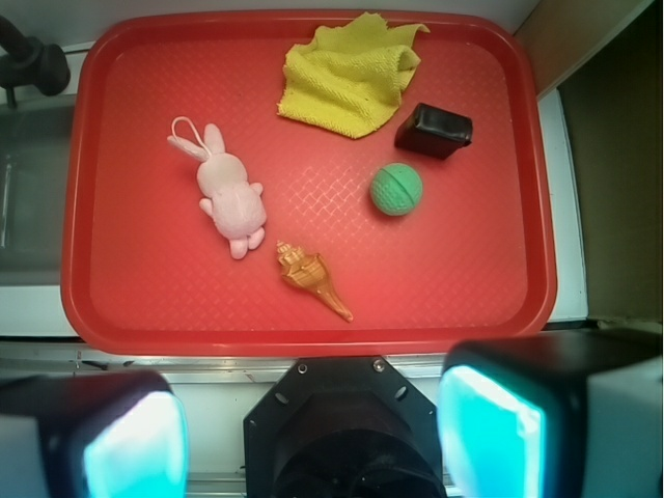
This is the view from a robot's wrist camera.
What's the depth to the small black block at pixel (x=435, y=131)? Approximately 10.3 in.
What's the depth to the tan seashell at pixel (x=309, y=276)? Approximately 10.4 in.
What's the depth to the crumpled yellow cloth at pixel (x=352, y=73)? Approximately 11.4 in.
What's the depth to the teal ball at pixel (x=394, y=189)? Approximately 10.2 in.
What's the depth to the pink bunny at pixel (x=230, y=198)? Approximately 10.0 in.
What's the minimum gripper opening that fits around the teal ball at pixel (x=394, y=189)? Approximately 1.5 in.
